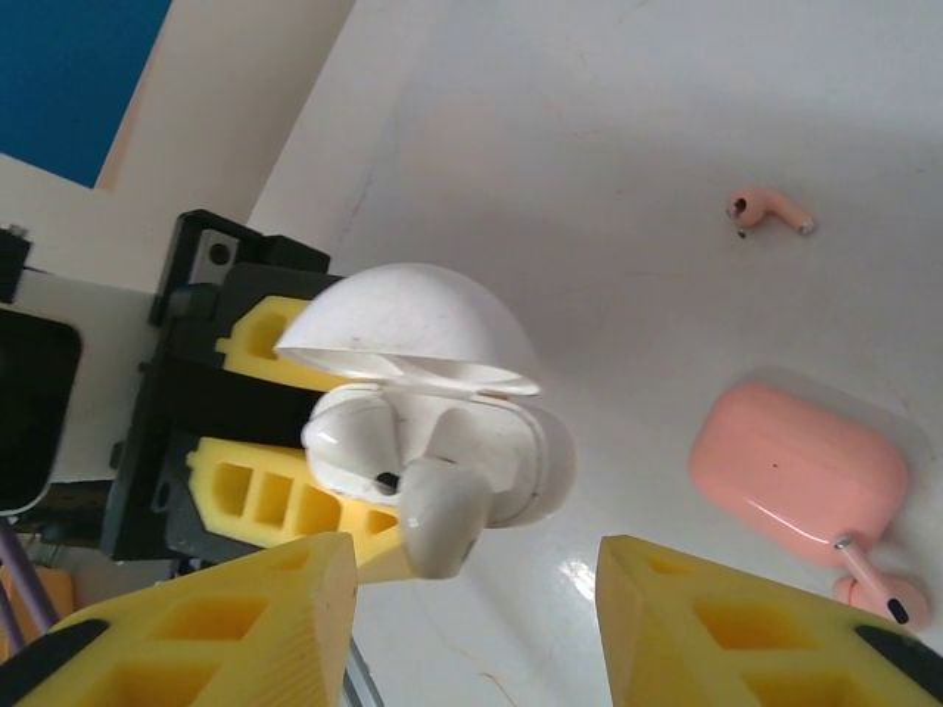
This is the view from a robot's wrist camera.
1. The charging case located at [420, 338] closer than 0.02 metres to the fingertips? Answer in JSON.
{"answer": false}
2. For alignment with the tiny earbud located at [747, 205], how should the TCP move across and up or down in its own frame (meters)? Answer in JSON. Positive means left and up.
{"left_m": -0.099, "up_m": 0.027}
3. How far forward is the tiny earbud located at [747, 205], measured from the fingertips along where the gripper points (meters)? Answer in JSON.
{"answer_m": 0.145}
